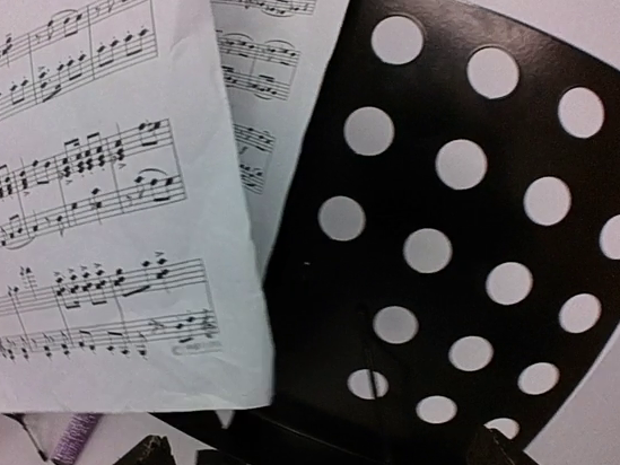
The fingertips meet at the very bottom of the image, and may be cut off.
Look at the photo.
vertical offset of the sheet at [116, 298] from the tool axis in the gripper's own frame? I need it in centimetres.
3.0 centimetres up

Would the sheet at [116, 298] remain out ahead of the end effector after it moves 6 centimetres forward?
No

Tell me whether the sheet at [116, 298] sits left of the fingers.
Yes

